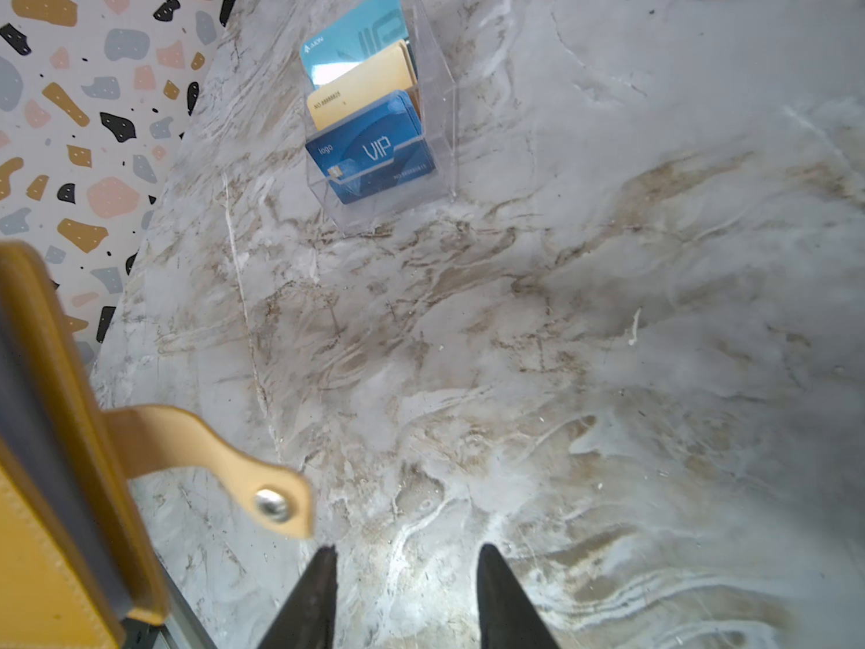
- If the hand keeps moving straight where it points, how far until the fingertips are level with the gold VIP card? Reply in plain English.
- Along the tool axis, the gold VIP card sits beyond the tool tip by 9.9 inches.
- Need to align with the gold VIP card: what's my horizontal and vertical correction? Reply in plain English.
- Pointing the fingers straight at the gold VIP card calls for a shift of 0.4 inches to the left and 4.8 inches up.
